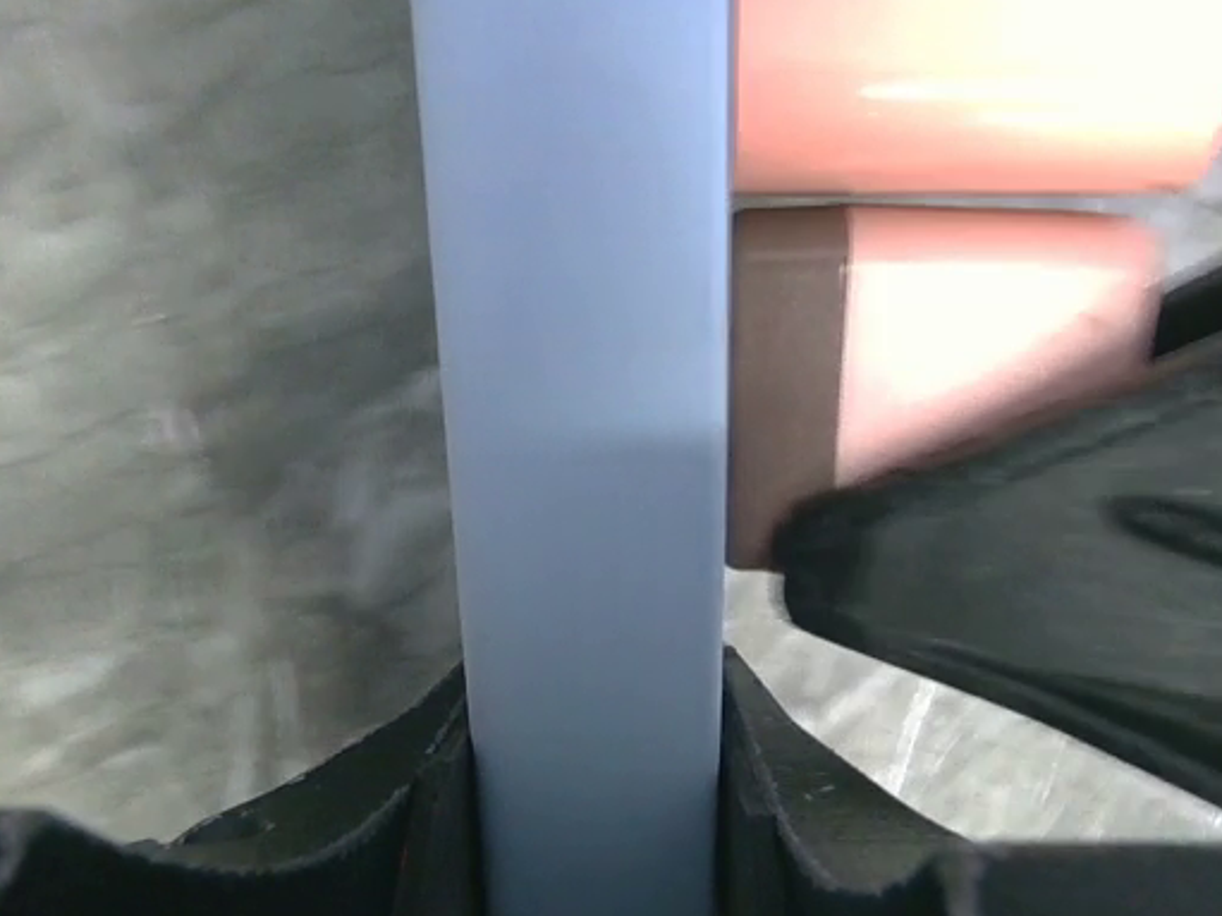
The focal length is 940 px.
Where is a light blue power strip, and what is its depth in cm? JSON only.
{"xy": [575, 87], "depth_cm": 7.9}
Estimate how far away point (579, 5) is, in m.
0.077
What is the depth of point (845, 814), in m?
0.082
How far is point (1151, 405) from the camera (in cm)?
8.8
